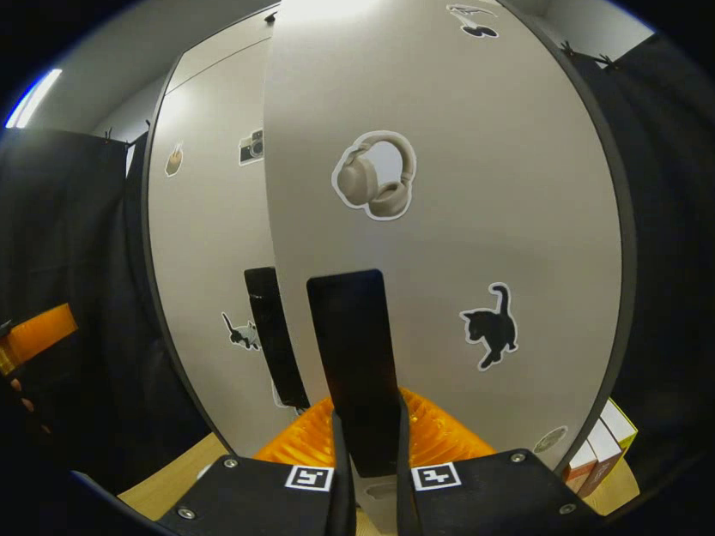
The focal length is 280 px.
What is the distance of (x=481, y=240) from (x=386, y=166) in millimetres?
72

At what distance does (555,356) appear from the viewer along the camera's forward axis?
0.500ft

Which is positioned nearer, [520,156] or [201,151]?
[520,156]

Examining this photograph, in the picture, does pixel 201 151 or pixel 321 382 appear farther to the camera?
pixel 201 151

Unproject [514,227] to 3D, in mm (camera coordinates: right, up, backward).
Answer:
(93, 27, -142)

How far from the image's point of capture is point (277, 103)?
0.443 feet

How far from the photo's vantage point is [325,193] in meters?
0.143

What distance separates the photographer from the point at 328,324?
0.399ft

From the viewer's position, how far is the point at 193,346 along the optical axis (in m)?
0.218

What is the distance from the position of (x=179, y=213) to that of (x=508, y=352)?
11.40 inches

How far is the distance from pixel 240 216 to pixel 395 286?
0.127 metres

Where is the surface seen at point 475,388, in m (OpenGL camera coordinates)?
(0.080, -0.094, -0.160)

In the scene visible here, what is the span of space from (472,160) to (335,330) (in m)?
0.129

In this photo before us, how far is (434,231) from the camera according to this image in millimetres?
145

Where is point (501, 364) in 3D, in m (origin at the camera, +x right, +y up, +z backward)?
(0.096, -0.074, -0.156)

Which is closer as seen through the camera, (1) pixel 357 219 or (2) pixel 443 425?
(2) pixel 443 425

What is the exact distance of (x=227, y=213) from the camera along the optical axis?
0.191 m

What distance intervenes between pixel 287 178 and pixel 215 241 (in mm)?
99

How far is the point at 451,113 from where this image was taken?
0.435ft

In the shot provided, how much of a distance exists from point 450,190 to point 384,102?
0.072 metres

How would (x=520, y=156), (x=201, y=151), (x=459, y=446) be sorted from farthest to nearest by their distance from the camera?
(x=201, y=151) → (x=520, y=156) → (x=459, y=446)

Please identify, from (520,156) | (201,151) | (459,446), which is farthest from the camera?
(201,151)

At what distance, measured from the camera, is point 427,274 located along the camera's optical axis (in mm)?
149
